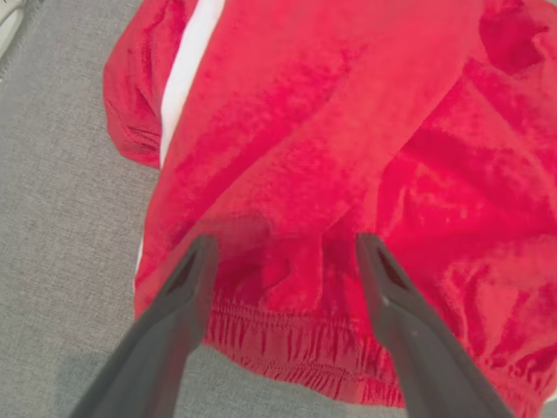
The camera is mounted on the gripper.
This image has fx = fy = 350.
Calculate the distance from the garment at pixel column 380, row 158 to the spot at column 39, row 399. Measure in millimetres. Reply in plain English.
distance from the garment at pixel column 380, row 158 to the spot at column 39, row 399 is roughly 188 mm
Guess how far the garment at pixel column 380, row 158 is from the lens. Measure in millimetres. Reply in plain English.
The depth at the garment at pixel column 380, row 158 is 115 mm.
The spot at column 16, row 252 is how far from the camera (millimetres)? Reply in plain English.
The spot at column 16, row 252 has a depth from the camera of 175 mm.
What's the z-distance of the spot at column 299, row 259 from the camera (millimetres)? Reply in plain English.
The camera is separated from the spot at column 299, row 259 by 120 mm.
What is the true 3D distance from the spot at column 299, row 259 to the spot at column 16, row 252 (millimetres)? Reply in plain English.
The distance separating the spot at column 299, row 259 and the spot at column 16, row 252 is roughly 145 mm.
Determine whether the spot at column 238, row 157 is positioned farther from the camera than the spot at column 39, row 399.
No
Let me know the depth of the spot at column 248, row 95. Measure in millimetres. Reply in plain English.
The spot at column 248, row 95 is at a depth of 116 mm.
